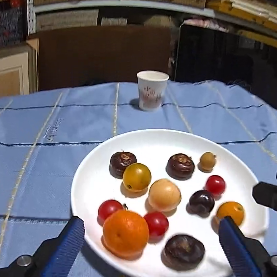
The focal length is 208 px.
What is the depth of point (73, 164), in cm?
32.0
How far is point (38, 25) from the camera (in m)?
0.920
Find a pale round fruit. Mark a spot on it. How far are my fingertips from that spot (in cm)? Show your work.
Where the fingertips would meet: at (150, 220), depth ≈ 13.1 cm
Pale round fruit: at (164, 195), depth ≈ 23.7 cm
Forward = object depth - fingertip depth = 23.7 - 13.1 = 10.6 cm
Right of the fingertips ≈ 1.6 cm
Down from the fingertips ≈ -0.1 cm
Total distance = √(forward² + right² + down²) = √(10.6² + 1.6² + (-0.1)²) = 10.7 cm
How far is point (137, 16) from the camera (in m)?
1.079
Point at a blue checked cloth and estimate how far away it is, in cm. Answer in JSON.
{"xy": [19, 159], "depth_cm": 31.3}
